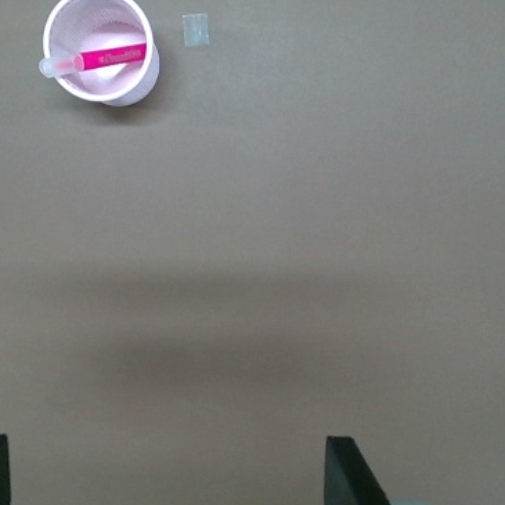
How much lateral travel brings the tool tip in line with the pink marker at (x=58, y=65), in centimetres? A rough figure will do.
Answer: 11 left
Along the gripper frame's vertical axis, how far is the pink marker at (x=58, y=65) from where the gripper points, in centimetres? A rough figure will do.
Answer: 18 up
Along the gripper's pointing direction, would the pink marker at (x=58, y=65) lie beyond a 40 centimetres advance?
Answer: No.
